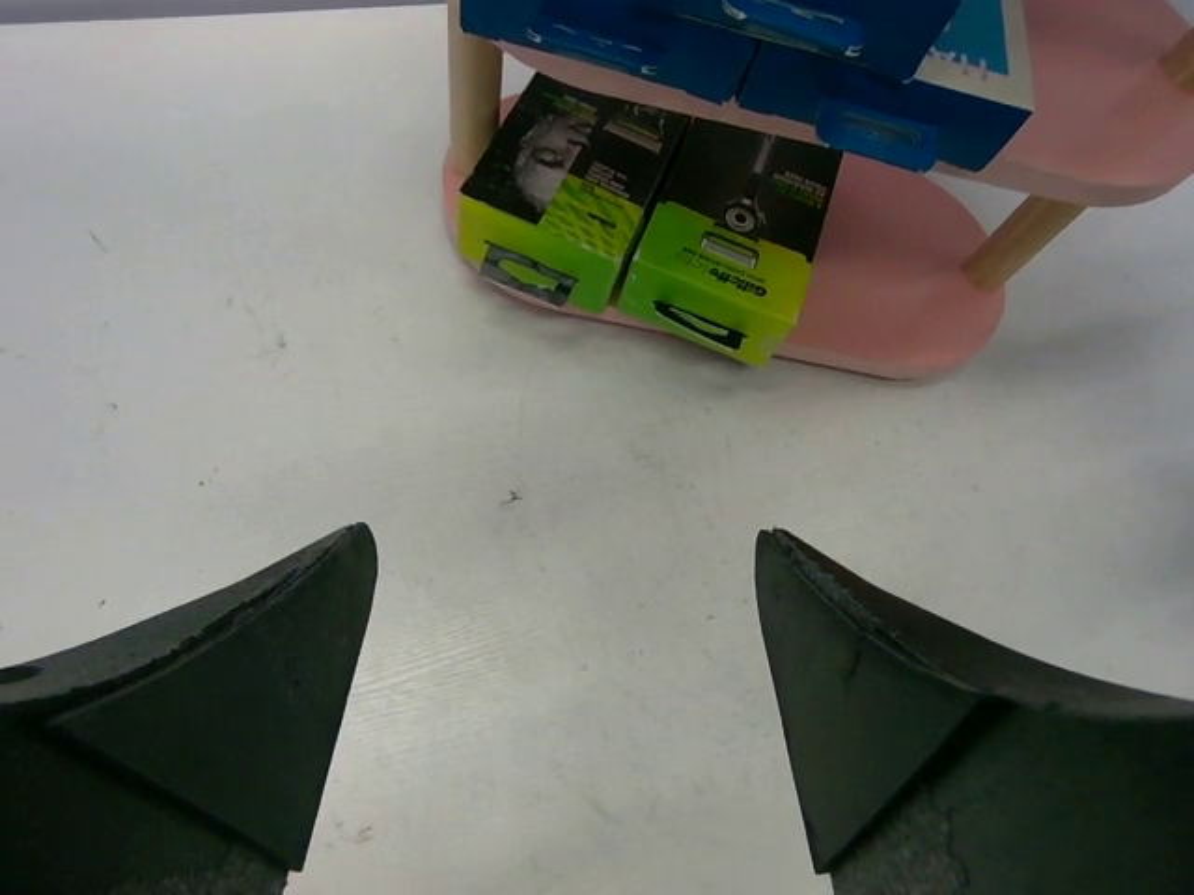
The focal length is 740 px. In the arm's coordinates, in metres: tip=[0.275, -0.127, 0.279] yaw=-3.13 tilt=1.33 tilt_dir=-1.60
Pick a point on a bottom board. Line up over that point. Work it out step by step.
Bottom board: at (892, 312)
Going straight down, the gripper lands at: (501, 695)
Offset right in the picture: about 0.240 m
Offset up in the picture: about 0.249 m
Picture right, in the arm's axes = (cos(yaw), sin(yaw)) = (cos(-3.13), sin(-3.13)) = (-1.000, -0.012)
Picture up, in the arm's axes = (-sin(yaw), cos(yaw)) = (0.012, -1.000)
Move = offset right * picture right + offset up * picture up = 0.240 * (-1.000, -0.012) + 0.249 * (0.012, -1.000) = (-0.237, -0.252) m
Target = tip + move = (0.275, -0.127) + (-0.237, -0.252) = (0.038, -0.379) m
Distance to move = sqrt((-0.237)^2 + (-0.252)^2) = 0.346 m
Lined up before moving (within 0.02 m)? 0.346 >= 0.02, so no
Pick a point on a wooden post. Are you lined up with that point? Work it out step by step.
Wooden post: at (474, 60)
Going straight down, the gripper lands at: (501, 695)
Offset right in the picture: about -0.043 m
Offset up in the picture: about 0.309 m
Picture right, in the arm's axes = (cos(yaw), sin(yaw)) = (cos(-3.13), sin(-3.13)) = (-1.000, -0.012)
Picture up, in the arm's axes = (-sin(yaw), cos(yaw)) = (0.012, -1.000)
Move = offset right * picture right + offset up * picture up = -0.043 * (-1.000, -0.012) + 0.309 * (0.012, -1.000) = (0.047, -0.308) m
Target = tip + move = (0.275, -0.127) + (0.047, -0.308) = (0.322, -0.435) m
Distance to move = sqrt(0.047^2 + (-0.308)^2) = 0.312 m
Lined up (within 0.02 m)? 0.312 >= 0.02, so no
